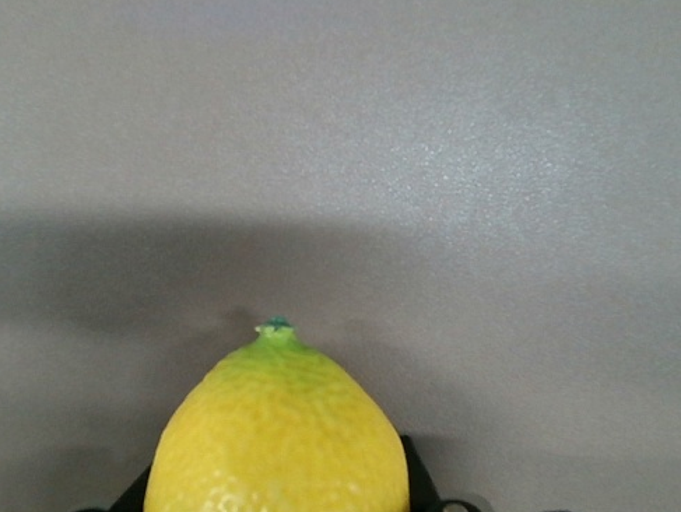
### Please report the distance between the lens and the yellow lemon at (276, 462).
Approx. 4 inches.

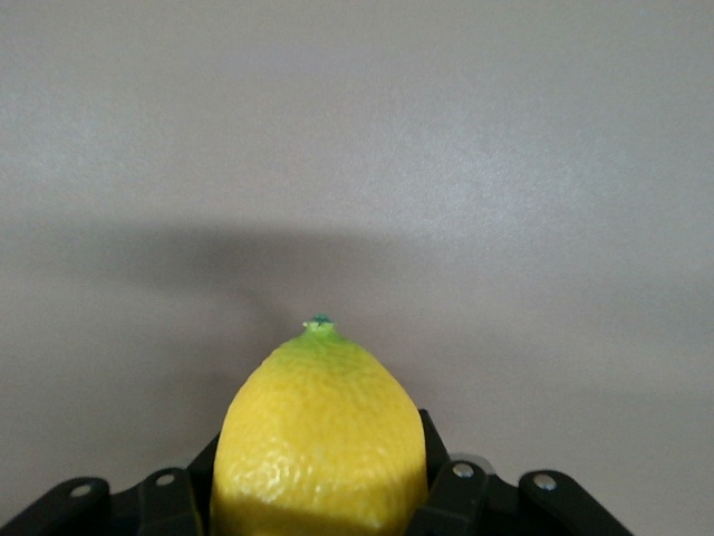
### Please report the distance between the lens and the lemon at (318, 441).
Approx. 4 inches.

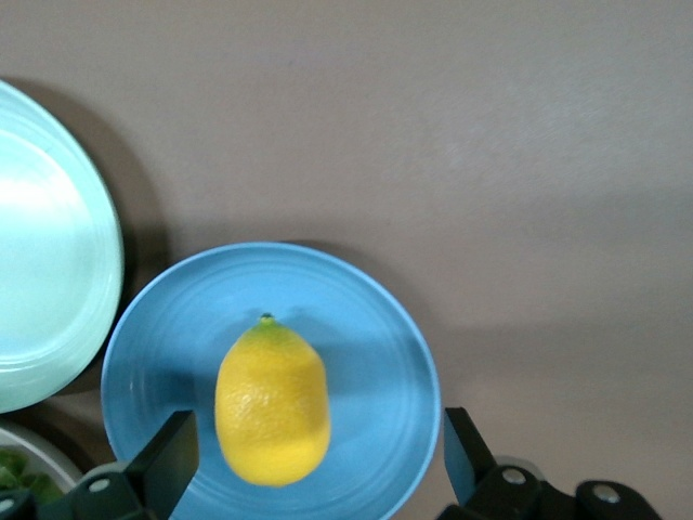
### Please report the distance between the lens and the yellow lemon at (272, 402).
Approx. 8 inches.

